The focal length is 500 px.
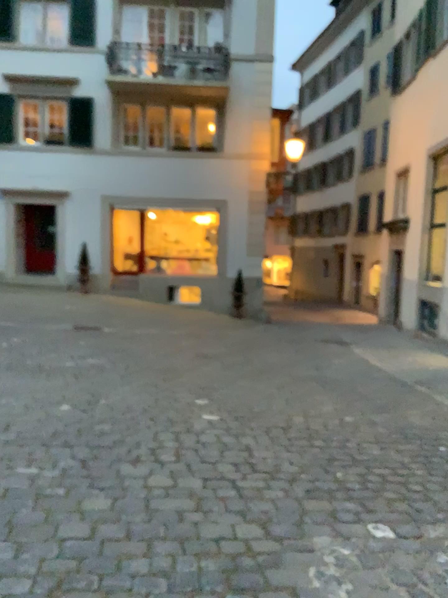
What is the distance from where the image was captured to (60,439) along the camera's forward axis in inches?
136

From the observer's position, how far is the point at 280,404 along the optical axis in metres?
4.88

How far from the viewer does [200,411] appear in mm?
4430

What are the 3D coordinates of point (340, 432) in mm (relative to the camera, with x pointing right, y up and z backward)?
(991, -1176, -4223)

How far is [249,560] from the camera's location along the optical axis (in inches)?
86.7

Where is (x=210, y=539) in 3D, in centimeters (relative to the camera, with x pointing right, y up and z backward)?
(-6, -115, -234)

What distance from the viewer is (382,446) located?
3.95 m

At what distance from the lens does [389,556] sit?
7.80 feet

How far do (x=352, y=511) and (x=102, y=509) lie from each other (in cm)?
135

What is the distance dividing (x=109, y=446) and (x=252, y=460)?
0.97 meters

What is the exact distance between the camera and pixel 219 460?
334 centimetres

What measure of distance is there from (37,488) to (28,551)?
0.58 meters

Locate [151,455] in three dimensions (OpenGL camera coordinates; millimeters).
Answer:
(-471, -1075, -3309)

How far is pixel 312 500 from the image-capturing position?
286 cm

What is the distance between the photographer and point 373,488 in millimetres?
3117
